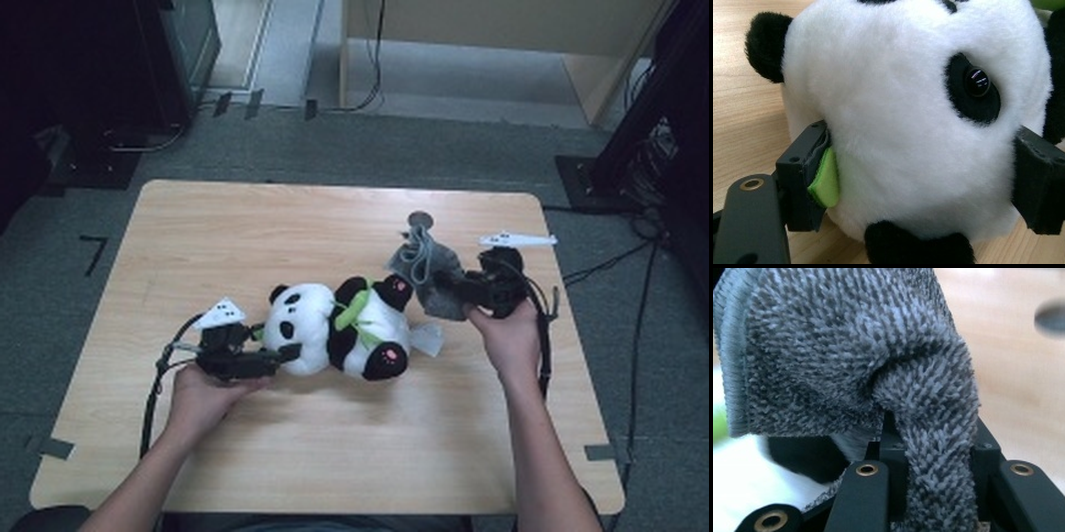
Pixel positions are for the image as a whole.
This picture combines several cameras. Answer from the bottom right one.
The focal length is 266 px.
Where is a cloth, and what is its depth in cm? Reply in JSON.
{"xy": [850, 357], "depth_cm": 7.7}
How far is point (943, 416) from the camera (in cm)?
7.8
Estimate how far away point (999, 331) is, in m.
0.282
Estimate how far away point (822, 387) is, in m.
0.085
